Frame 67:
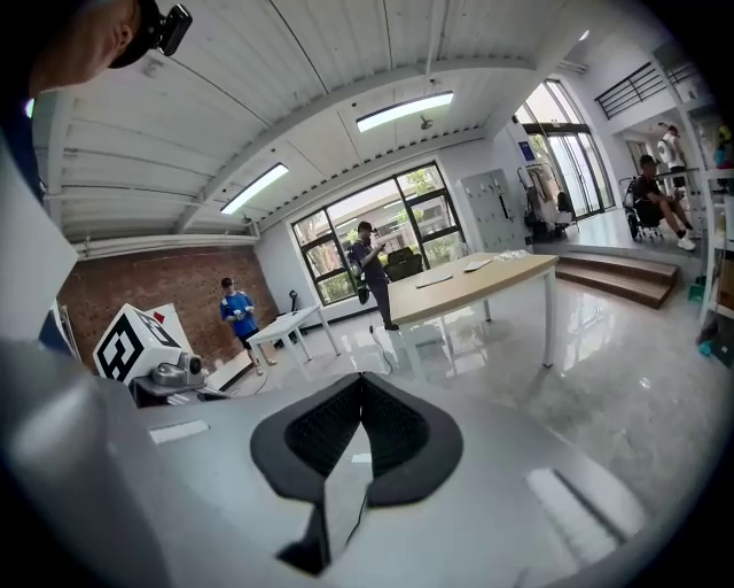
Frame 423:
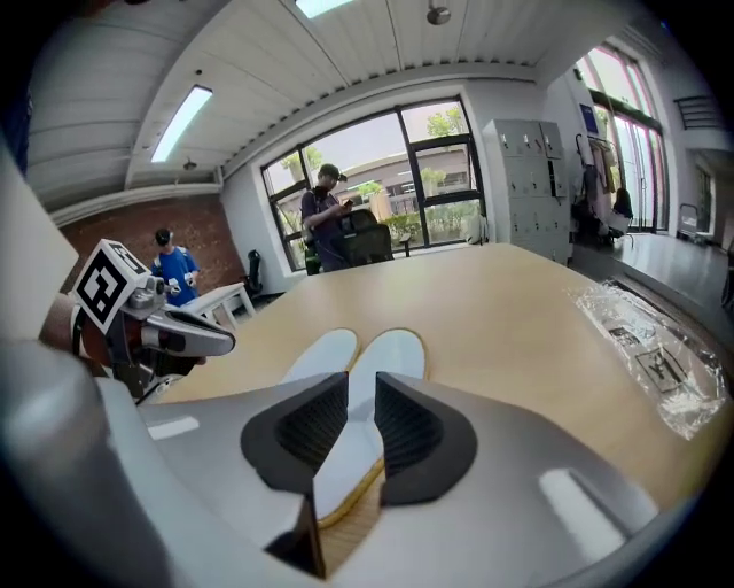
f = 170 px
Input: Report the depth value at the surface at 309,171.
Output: 2.48m
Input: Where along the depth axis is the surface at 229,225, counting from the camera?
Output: 3.02m
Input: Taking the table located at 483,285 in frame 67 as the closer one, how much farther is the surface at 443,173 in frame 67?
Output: 2.15m
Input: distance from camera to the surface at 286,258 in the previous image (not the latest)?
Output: 3.78m
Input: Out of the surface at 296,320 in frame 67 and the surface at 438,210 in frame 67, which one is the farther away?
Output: The surface at 438,210 in frame 67
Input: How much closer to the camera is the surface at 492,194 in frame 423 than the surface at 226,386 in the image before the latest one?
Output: 0.51m
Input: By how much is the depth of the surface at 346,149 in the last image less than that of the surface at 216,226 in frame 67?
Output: 0.46m
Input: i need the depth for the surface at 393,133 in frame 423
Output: 1.98m
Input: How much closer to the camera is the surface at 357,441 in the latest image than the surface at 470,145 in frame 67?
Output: 2.39m
